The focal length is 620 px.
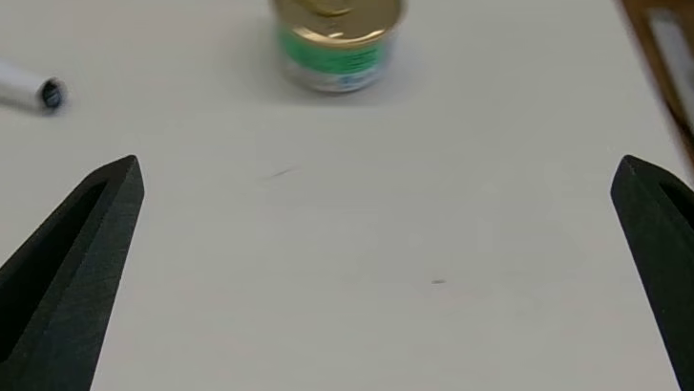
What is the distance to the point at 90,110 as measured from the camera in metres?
0.308

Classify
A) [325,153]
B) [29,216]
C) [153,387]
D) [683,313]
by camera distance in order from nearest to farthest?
[683,313]
[153,387]
[29,216]
[325,153]

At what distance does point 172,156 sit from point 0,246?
0.085 metres

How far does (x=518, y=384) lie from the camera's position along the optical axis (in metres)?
0.258

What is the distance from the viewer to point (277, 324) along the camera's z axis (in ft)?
0.852

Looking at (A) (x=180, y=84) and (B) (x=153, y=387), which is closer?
(B) (x=153, y=387)

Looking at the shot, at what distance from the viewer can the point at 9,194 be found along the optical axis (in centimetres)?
27.6

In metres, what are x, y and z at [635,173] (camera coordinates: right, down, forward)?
(0.054, -0.004, 0.120)

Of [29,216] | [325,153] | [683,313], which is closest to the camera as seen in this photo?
[683,313]

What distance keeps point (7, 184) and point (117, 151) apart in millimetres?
51

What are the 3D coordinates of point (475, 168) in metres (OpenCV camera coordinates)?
(0.064, -0.013, 0.317)

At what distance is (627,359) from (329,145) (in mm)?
166

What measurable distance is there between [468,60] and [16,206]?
248mm

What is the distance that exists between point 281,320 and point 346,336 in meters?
0.028

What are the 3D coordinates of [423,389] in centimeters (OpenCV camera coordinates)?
(3.1, 7.9, 25.2)

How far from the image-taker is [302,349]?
0.837 ft

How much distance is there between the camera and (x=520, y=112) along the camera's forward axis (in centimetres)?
34.1

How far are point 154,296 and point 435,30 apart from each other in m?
0.222

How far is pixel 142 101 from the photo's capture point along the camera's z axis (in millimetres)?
315

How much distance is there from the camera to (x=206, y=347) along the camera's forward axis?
251mm

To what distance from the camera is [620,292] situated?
0.942 ft

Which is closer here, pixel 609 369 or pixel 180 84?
pixel 609 369

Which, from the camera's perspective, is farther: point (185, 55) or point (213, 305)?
point (185, 55)
